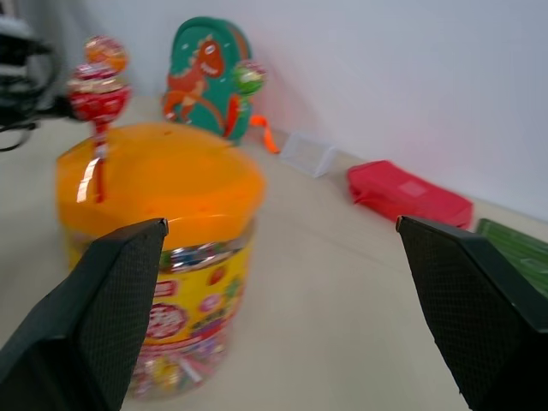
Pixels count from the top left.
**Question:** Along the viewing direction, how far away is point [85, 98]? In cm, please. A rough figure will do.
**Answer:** about 17cm

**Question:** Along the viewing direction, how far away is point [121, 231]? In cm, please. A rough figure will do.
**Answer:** about 9cm

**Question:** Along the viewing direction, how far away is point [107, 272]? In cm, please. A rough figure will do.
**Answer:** about 7cm

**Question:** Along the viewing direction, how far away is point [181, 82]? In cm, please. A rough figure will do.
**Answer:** about 82cm

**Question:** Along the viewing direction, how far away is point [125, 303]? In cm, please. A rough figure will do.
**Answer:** about 7cm

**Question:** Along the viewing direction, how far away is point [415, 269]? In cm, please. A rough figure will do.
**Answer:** about 9cm

